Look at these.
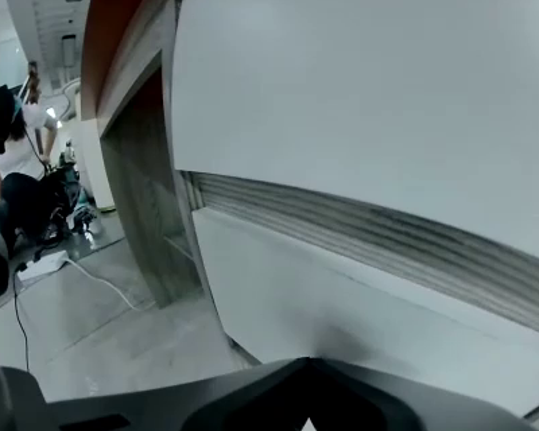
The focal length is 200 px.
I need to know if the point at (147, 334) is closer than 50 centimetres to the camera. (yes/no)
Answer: no
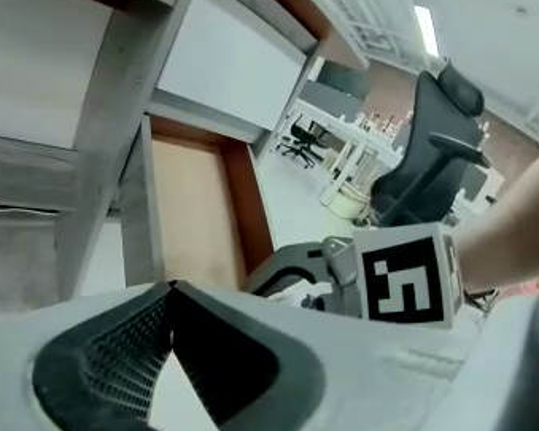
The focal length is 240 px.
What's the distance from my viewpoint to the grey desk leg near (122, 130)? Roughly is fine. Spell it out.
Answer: twenty-one centimetres
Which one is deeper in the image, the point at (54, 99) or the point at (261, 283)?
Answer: the point at (54, 99)
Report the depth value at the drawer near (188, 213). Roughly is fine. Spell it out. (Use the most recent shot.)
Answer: thirty-one centimetres
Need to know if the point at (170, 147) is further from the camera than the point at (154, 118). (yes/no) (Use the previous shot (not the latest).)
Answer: no
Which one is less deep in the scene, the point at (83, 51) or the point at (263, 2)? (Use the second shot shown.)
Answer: the point at (263, 2)
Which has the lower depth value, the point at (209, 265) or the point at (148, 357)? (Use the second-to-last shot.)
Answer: the point at (209, 265)
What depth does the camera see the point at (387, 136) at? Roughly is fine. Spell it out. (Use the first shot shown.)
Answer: four centimetres
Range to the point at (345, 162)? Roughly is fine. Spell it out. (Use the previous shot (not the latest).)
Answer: five centimetres
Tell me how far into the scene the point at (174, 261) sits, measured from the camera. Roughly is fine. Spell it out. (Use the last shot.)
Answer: twenty-eight centimetres
